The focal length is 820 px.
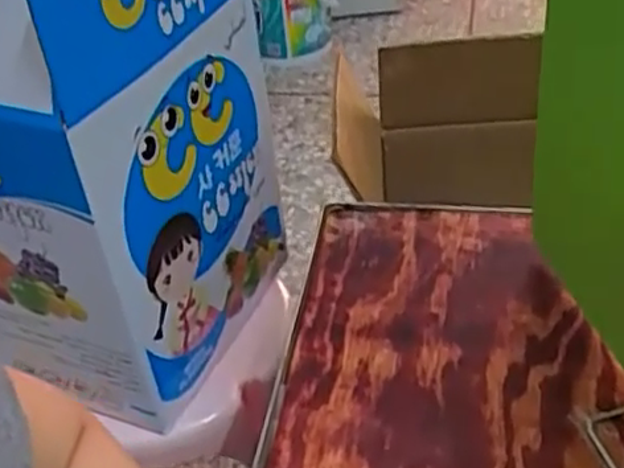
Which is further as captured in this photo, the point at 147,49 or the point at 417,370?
the point at 147,49

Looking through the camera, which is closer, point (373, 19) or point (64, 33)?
point (64, 33)

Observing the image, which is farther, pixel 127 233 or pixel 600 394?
pixel 127 233

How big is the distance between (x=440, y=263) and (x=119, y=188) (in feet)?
0.93

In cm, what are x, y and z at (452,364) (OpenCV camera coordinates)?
(10.9, 10.1, 62.8)

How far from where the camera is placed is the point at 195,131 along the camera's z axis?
0.79 meters

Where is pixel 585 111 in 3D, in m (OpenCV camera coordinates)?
(0.158, -0.071, 0.468)

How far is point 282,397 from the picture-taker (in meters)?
0.63

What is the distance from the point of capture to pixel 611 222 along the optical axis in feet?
1.89

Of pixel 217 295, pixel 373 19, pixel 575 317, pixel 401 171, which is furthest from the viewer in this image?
pixel 373 19

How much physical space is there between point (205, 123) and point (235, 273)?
19.2 cm

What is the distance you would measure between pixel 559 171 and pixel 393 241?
22.9 cm

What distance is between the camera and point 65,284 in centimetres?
75.3

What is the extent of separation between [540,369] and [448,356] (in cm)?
7.0

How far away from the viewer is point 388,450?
0.58 metres

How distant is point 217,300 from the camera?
890mm

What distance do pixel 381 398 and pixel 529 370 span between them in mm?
115

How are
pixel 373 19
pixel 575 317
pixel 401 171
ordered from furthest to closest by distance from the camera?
pixel 373 19, pixel 401 171, pixel 575 317

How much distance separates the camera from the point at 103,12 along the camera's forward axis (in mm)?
644

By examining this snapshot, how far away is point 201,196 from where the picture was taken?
2.687 ft

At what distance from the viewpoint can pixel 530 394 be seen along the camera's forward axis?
0.60m

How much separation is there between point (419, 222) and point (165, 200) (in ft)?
0.78

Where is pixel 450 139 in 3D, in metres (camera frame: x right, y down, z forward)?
(0.185, -0.126, 1.085)
